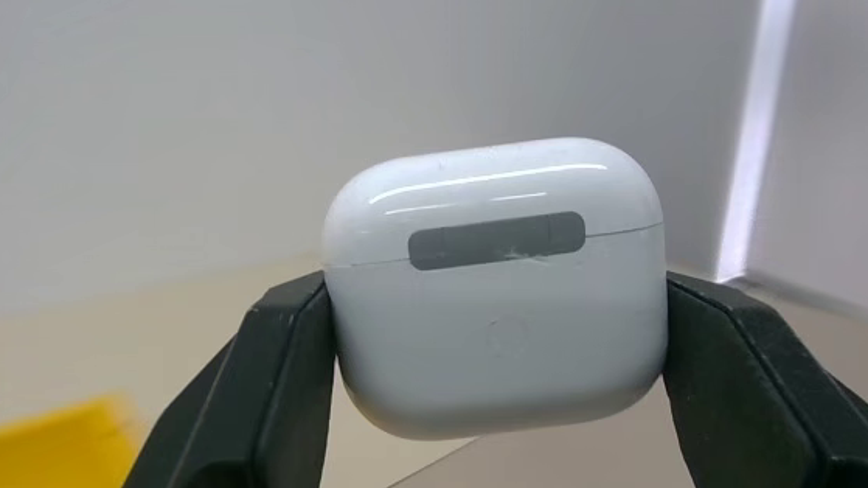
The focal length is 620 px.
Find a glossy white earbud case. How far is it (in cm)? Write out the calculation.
Position in the image: (496, 272)
Endpoints: (334, 308), (665, 267)
Span in pixels = sqrt((665 - 334)^2 + (308 - 267)^2) = 334 px
Actual span ≈ 4.9 cm
Distance from the camera = focal length * actual span / span in pixels = 620 * 4.9 / 334 = 9.1 cm
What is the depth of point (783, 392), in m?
0.065
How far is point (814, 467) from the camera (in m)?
0.060
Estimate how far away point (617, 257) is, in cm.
8.6
